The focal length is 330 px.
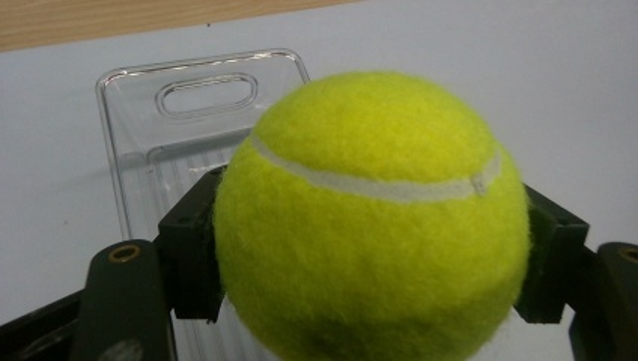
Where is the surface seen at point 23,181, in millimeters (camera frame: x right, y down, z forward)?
(-186, 0, 203)

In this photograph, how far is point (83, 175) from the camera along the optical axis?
211mm

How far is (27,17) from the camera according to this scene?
0.801 feet

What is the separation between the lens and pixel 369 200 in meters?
0.041

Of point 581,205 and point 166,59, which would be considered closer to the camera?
point 166,59

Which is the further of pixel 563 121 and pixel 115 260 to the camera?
pixel 563 121

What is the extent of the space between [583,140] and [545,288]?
31.6 centimetres

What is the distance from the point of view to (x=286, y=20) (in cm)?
29.3

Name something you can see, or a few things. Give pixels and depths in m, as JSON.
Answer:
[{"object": "fuzzy yellow-green tennis ball", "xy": [372, 218], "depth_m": 0.041}]

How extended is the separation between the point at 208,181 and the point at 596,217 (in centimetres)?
32.9

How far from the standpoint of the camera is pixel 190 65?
164 millimetres

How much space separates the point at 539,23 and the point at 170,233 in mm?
448

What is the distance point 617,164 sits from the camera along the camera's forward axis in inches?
12.11

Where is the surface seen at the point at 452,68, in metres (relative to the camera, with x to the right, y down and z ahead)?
(0.127, -0.107, 0.310)

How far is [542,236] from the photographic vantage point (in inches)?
2.91

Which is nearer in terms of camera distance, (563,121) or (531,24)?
(563,121)

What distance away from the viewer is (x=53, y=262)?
0.624 feet

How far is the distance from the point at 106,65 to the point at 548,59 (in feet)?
1.376
